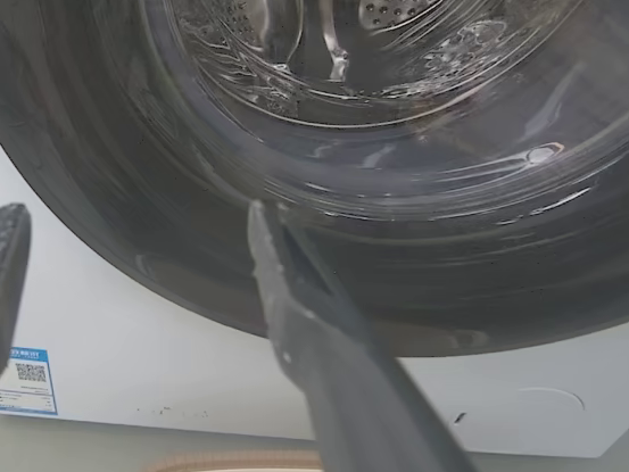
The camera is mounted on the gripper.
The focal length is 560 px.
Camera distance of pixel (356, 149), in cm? Around 40.6 cm.
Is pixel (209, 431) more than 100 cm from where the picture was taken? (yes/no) No.
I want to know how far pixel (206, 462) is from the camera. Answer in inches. Around 16.8 in.
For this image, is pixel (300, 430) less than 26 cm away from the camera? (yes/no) No.
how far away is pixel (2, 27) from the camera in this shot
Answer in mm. Around 250 mm.
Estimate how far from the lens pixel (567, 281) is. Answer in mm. Around 414 mm.
